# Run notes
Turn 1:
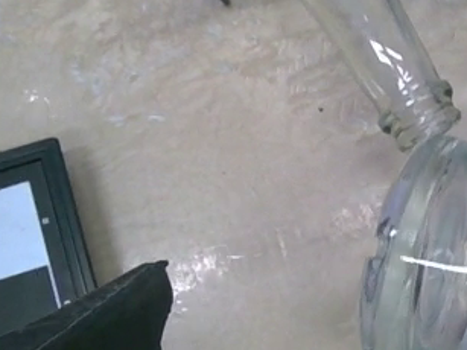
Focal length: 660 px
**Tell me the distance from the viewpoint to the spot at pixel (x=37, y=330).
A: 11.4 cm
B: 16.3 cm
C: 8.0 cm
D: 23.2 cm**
A

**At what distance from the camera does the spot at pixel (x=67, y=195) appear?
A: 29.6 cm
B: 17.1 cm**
A

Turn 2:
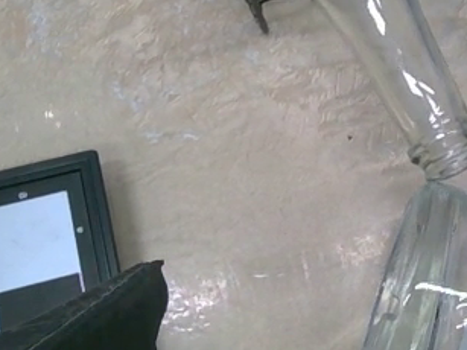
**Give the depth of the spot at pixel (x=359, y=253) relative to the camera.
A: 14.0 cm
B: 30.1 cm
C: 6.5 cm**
B

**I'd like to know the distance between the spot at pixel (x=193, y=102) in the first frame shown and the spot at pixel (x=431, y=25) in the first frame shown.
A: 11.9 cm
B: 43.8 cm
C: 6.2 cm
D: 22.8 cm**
A

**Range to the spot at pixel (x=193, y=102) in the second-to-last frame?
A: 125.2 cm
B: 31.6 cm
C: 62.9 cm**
B

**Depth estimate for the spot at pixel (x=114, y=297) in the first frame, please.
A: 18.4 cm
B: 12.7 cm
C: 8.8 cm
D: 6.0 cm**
B

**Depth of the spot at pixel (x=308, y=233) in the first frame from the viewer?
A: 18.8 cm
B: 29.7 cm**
B

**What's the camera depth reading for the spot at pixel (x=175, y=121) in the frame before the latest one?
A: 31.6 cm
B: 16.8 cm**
A

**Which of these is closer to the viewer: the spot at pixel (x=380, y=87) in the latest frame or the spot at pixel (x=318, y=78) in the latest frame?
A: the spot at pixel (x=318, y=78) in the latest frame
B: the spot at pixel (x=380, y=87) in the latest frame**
B

